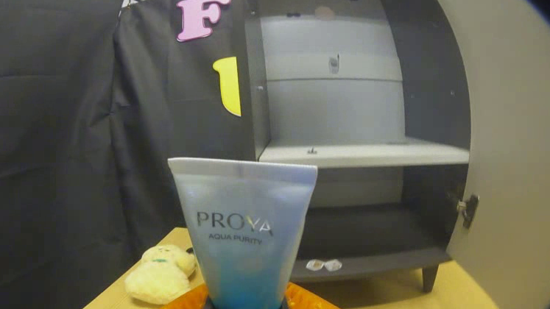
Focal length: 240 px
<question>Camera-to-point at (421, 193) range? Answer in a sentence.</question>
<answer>From where the picture was taken, the point at (421, 193) is about 45.0 centimetres away.</answer>
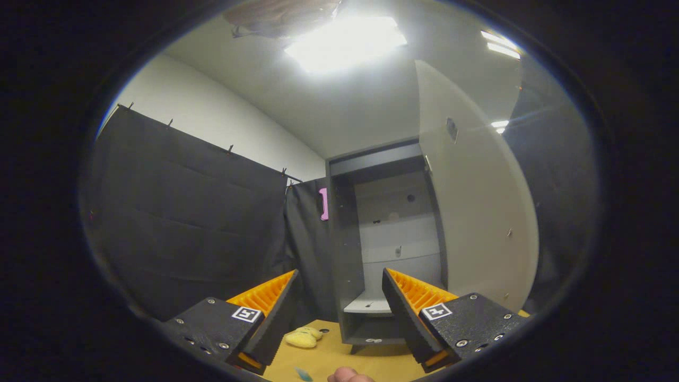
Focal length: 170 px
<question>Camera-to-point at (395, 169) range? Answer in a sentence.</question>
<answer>From where the picture was taken, the point at (395, 169) is about 70.5 centimetres away.</answer>
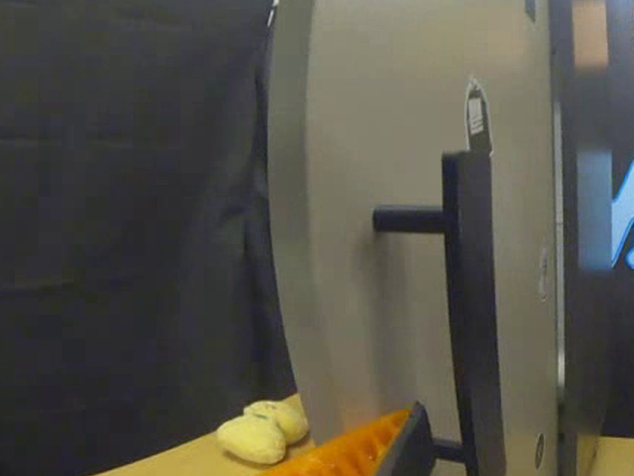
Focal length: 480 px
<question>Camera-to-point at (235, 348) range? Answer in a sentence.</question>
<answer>From where the picture was taken, the point at (235, 348) is about 134.8 centimetres away.</answer>
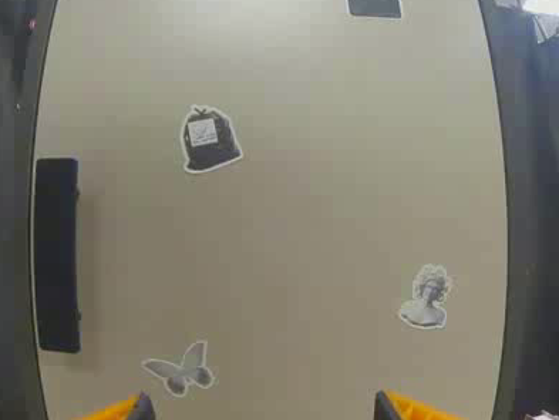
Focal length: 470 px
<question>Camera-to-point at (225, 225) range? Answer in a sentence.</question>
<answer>From where the picture was taken, the point at (225, 225) is about 31.0 centimetres away.</answer>
